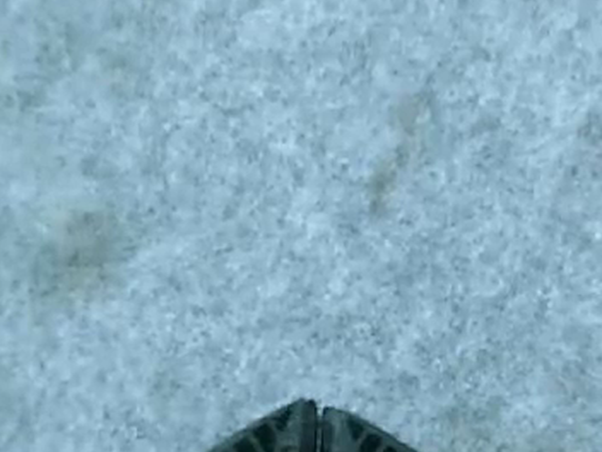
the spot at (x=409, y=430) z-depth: 133 mm
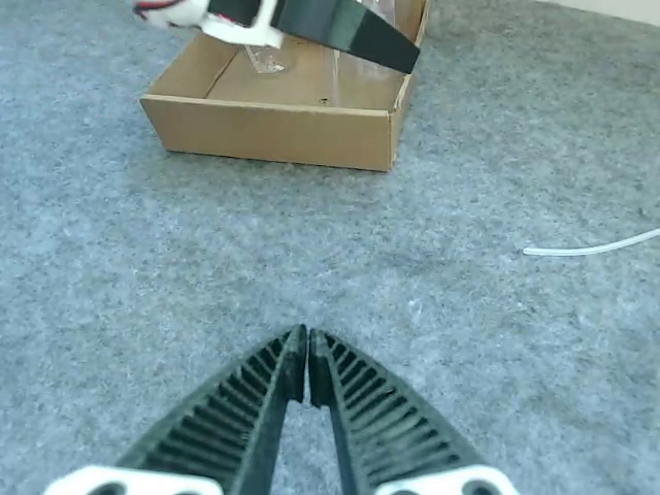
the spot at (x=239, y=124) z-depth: 270 mm
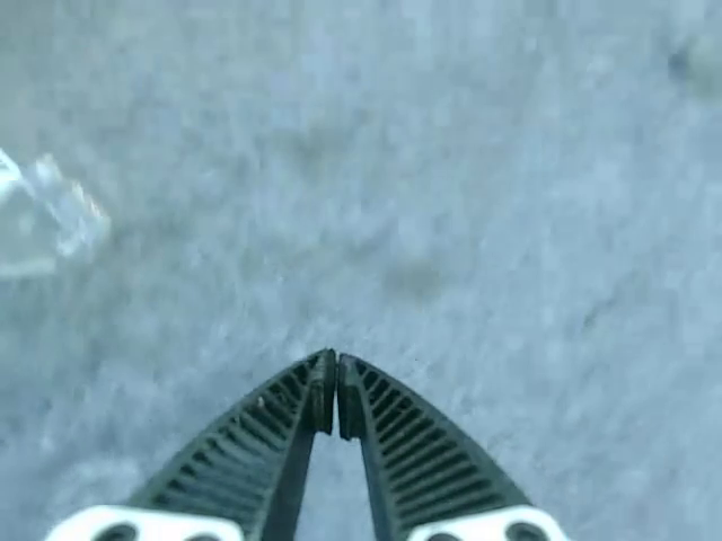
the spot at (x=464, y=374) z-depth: 164 mm
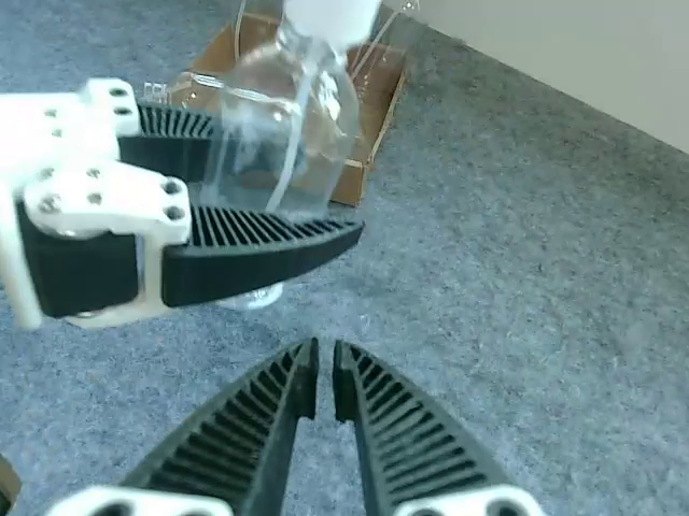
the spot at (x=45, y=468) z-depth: 235 mm
